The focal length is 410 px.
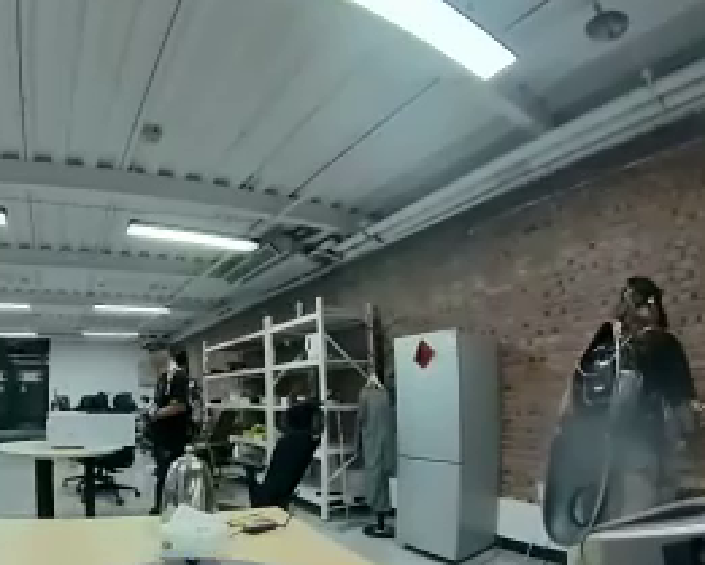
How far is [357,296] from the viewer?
4.264 meters

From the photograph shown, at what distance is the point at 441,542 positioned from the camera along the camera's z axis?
2.464m

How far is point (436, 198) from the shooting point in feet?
10.339

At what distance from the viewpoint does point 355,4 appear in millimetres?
1492

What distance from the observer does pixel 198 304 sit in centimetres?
513.6

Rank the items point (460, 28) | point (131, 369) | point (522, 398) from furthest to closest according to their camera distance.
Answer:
point (131, 369) > point (522, 398) > point (460, 28)

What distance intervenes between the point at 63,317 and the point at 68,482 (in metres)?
2.132

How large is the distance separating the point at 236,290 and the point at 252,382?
125.4 cm

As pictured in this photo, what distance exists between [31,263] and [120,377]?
6.599ft

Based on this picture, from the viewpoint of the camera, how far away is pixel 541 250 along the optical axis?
9.799 feet

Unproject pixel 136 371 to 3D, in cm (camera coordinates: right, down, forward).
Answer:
(-286.5, 116.6, 487.7)

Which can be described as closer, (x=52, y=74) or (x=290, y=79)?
(x=52, y=74)

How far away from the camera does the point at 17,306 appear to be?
149.44 inches

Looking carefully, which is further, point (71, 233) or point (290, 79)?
point (71, 233)

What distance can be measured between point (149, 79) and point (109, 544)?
2.301 metres

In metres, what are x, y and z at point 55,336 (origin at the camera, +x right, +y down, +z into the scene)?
(-3.764, 0.586, 4.269)

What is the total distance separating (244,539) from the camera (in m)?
0.868

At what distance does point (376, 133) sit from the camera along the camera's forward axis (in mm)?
2960

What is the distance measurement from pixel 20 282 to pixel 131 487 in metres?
2.931

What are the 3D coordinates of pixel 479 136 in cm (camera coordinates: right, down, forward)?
(94.0, -104.4, 312.2)

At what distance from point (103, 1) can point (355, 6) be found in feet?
3.578

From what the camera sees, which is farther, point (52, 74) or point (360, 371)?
point (360, 371)

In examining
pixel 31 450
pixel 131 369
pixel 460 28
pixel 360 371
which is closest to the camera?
pixel 460 28
